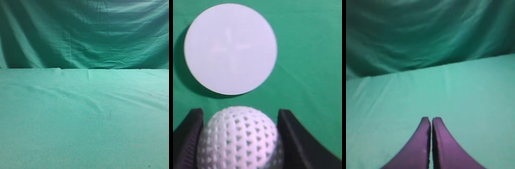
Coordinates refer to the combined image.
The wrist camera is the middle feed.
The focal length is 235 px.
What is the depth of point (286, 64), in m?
0.30
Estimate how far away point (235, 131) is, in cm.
9.1
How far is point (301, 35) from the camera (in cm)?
30.7
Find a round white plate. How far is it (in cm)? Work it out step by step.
Location: (230, 48)
Edge pixels: (197, 16), (263, 81)
Size in pixels = sqrt((263 - 197)^2 + (81 - 16)^2) = 93 px
Real size ≈ 12.6 cm
Distance from the camera = focal length * real size / size in pixels = 235 * 12.6 / 93 = 31.8 cm
